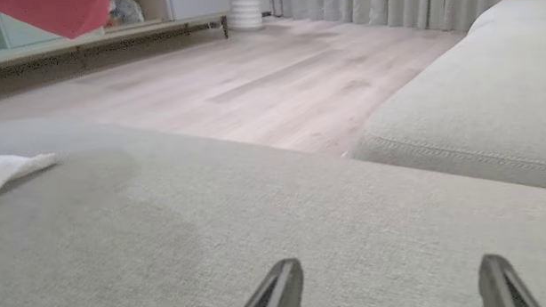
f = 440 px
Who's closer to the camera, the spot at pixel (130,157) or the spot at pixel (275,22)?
spot at pixel (130,157)
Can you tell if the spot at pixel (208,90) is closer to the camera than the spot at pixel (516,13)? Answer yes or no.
No.
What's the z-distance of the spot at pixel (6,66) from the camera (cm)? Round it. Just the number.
253
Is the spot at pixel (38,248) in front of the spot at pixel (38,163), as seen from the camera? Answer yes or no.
Yes.
